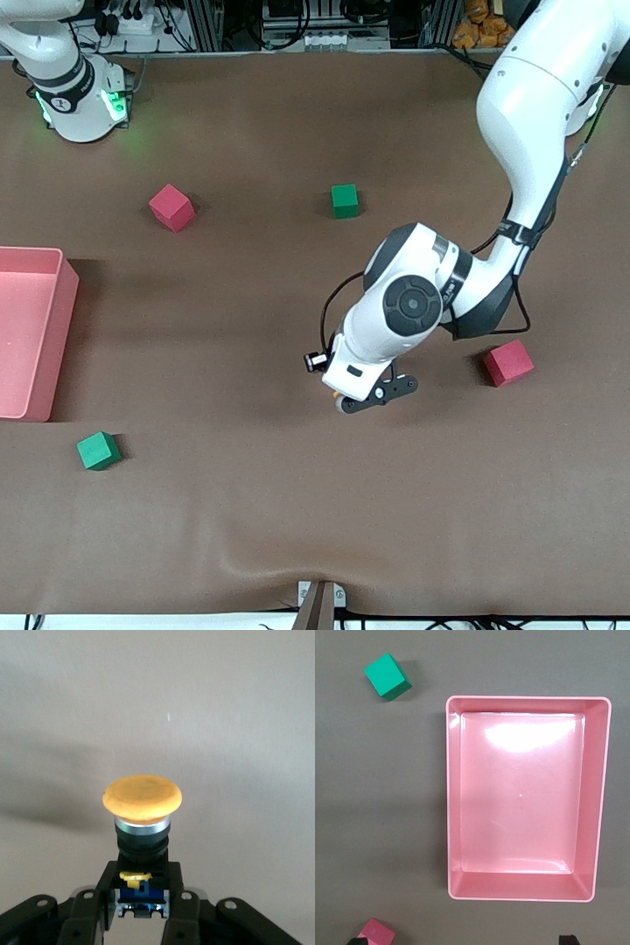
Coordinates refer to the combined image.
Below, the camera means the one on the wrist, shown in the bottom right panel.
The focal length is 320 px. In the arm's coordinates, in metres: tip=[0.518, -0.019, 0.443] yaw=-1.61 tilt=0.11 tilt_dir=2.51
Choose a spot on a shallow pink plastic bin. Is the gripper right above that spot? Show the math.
Shallow pink plastic bin: at (597, 796)
Where the gripper would land: (491, 806)
Offset right in the picture ≈ 0.170 m
Offset up in the picture ≈ 0.027 m
Picture right, in the arm's axes = (cos(yaw), sin(yaw)) = (cos(-1.61), sin(-1.61)) = (-0.039, -0.999)
Picture up, in the arm's axes = (-sin(yaw), cos(yaw)) = (0.999, -0.039)
Move = offset right × picture right + offset up × picture up = 0.170 × (-0.039, -0.999) + 0.027 × (0.999, -0.039) = (0.020, -0.171) m
Goal = tip + move = (0.518, -0.019) + (0.020, -0.171) = (0.538, -0.190) m
Length of the move = √(0.020² + (-0.171)²) = 0.172 m
Lined up (within 0.02 m)? 0.172 ≥ 0.02, so no
